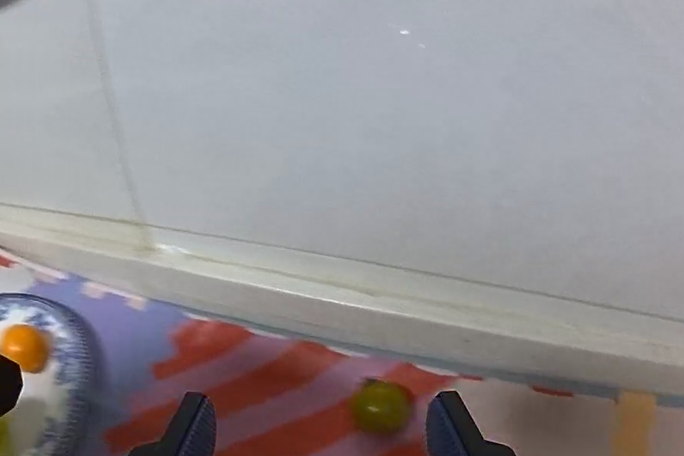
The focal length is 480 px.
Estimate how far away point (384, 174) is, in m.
0.219
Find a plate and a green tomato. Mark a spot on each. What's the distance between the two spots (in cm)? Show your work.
Plate: at (46, 419), depth ≈ 23.7 cm
Green tomato: at (380, 405), depth ≈ 23.1 cm
Gap in the image plane ≈ 19.2 cm
Depth gap = 23.7 - 23.1 = 0.6 cm
Distance = sqrt(gap in the image plane^2 + depth gap^2) = sqrt(19.2^2 + 0.6^2) = 19.2 cm
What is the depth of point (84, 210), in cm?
31.1
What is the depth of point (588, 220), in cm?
19.5
